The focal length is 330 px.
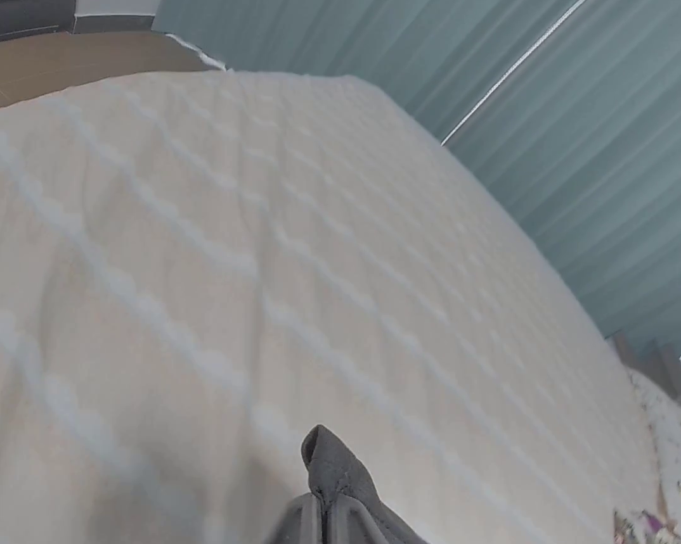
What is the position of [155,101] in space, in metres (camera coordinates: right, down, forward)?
(-0.199, -0.197, 0.321)

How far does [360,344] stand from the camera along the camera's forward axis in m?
0.272

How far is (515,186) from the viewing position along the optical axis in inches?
52.40

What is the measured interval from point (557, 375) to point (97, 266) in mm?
689

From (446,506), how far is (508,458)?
0.132m

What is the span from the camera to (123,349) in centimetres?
16.0

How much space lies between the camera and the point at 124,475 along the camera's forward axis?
4.75 inches

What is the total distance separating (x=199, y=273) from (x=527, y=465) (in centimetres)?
40.4

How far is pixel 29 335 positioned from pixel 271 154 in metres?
0.311

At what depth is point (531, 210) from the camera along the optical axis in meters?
1.349

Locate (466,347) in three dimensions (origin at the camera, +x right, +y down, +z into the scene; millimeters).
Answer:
(152, 86, 375)

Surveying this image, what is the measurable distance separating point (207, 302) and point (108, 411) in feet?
0.313

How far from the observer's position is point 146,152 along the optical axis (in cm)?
26.7

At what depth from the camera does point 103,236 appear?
0.638 ft

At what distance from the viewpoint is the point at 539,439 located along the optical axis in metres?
0.367

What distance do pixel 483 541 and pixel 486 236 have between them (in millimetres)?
614

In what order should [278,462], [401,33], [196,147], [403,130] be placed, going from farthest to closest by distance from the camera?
[401,33]
[403,130]
[196,147]
[278,462]

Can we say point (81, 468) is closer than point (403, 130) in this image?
Yes

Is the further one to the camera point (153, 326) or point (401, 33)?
point (401, 33)

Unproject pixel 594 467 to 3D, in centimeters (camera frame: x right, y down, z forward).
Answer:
(46.8, 32.7, 43.8)

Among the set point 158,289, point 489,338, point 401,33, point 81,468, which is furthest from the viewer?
point 401,33

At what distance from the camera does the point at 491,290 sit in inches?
21.02

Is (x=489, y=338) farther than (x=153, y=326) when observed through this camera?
Yes
